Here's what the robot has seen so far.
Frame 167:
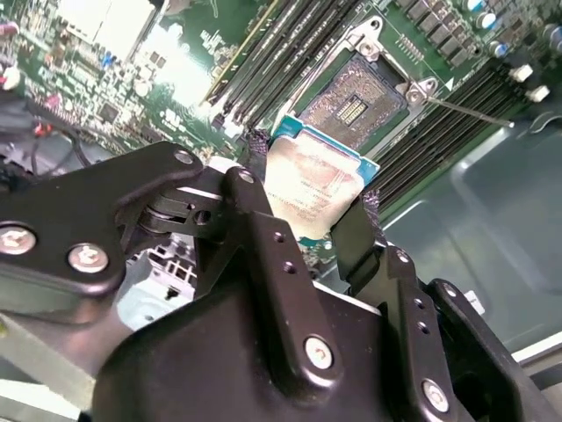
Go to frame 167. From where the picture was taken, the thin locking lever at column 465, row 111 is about twenty-four centimetres away.
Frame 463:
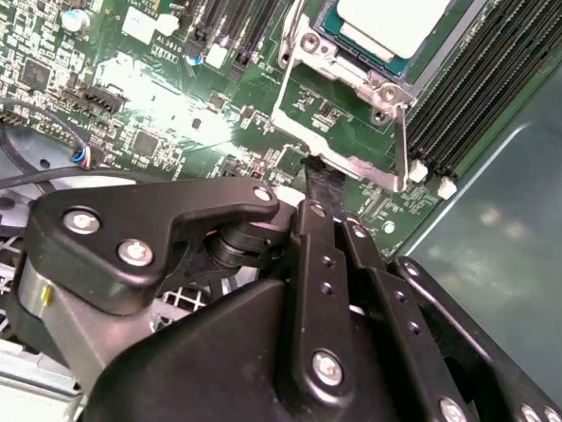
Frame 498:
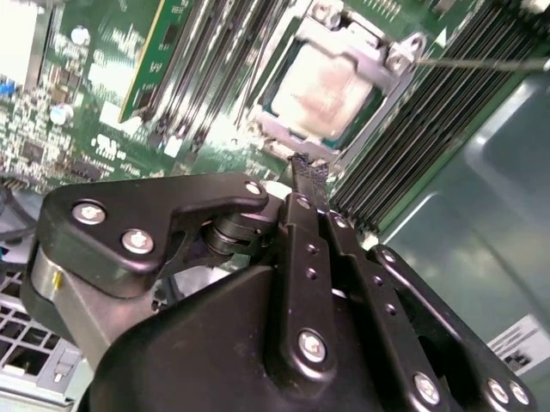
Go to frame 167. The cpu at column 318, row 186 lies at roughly fifteen centimetres from the camera.
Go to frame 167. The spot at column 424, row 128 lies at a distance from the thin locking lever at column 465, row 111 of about three centimetres.
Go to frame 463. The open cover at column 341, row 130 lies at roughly twenty centimetres from the camera.
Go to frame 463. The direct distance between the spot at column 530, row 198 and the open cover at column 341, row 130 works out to nine centimetres.
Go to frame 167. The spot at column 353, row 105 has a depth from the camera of twenty-four centimetres.
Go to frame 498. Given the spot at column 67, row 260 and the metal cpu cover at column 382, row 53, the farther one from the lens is the metal cpu cover at column 382, row 53.
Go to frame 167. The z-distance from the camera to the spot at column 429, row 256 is twenty-four centimetres.
